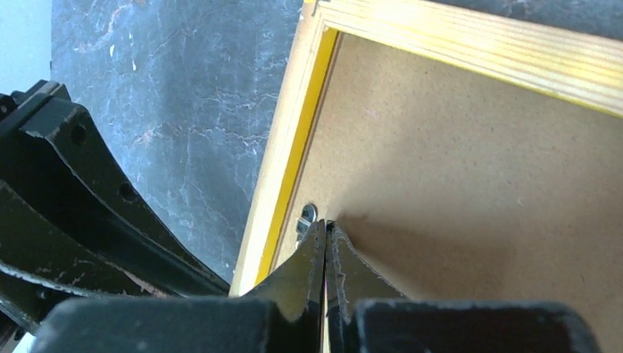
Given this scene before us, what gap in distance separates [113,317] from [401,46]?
0.366ft

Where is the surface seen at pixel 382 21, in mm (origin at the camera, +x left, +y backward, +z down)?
(-23, -125, -50)

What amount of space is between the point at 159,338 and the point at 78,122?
0.465 feet

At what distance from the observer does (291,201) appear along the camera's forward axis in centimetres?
16.8

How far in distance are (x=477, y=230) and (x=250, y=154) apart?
12.8cm

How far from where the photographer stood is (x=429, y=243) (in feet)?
0.41

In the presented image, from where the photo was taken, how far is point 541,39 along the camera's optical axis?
0.10 meters

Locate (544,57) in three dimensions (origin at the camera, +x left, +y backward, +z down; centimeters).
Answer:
(-5.8, -9.4, -3.0)

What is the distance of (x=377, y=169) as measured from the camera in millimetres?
138

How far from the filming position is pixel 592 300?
0.308 ft

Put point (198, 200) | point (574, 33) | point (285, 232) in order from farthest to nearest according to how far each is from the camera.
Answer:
point (198, 200)
point (285, 232)
point (574, 33)

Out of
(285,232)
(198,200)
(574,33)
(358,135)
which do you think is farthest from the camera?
(198,200)

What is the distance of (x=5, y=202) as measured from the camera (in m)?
0.13

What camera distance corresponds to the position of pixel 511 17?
11.4 cm

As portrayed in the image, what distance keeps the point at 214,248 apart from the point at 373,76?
5.94 inches

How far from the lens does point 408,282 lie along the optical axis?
0.13 meters

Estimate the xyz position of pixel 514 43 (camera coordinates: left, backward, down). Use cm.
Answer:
(-5.3, -9.9, -3.5)

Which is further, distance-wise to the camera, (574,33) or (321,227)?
(321,227)

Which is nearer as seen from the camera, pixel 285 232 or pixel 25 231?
pixel 25 231

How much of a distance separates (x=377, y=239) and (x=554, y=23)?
0.09 m

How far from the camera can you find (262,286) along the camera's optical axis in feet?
0.28

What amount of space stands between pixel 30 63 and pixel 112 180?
1.546 ft

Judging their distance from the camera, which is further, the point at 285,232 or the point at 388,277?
the point at 285,232
